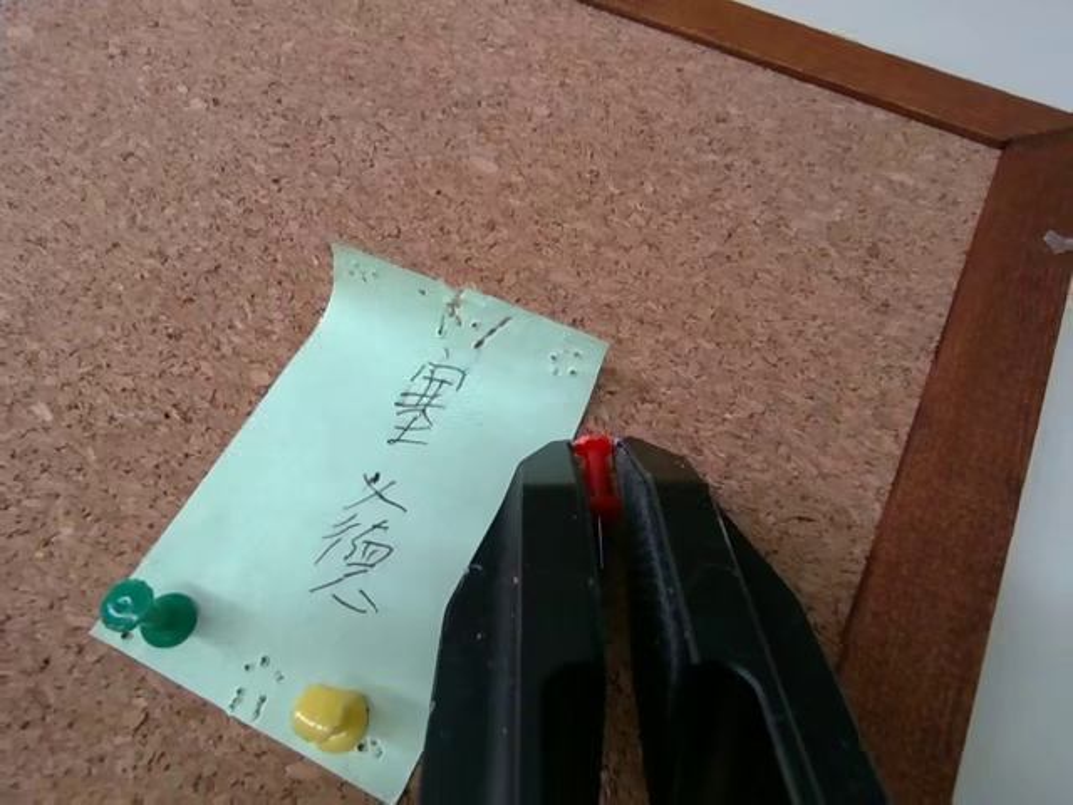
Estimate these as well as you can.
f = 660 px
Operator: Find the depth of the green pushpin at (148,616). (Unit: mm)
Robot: Roughly 86 mm
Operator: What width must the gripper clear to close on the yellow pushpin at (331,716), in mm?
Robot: Roughly 10 mm
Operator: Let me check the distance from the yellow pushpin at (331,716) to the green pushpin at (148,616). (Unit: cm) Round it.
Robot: Roughly 3 cm
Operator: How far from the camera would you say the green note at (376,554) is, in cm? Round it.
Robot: Roughly 10 cm
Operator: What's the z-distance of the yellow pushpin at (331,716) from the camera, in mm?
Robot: Roughly 86 mm
